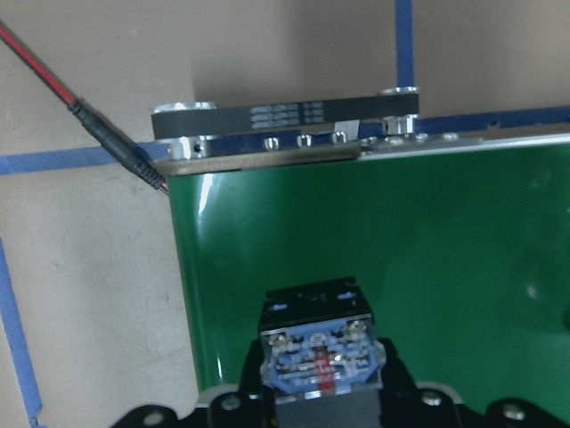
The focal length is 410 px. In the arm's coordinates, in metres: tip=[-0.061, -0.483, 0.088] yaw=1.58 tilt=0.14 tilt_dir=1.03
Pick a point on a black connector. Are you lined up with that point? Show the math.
Black connector: pixel (111, 140)
Where the gripper would land: (319, 363)
Gap right in the image ≈ -0.093 m
Gap up in the image ≈ 0.088 m
Image right, in the arm's axes = (cos(yaw), sin(yaw)) = (cos(1.58), sin(1.58)) = (-0.009, 1.000)
Image up, in the arm's axes = (-sin(yaw), cos(yaw)) = (-1.000, -0.009)
Move = gap right · image right + gap up · image up = -0.093 · (-0.009, 1.000) + 0.088 · (-1.000, -0.009) = (-0.087, -0.094) m
New position = tip + move = (-0.061, -0.483) + (-0.087, -0.094) = (-0.148, -0.577) m
Distance to move = √((-0.087)² + (-0.094)²) = 0.128 m
Lined up (within 0.02 m)? 0.128 ≥ 0.02, so no
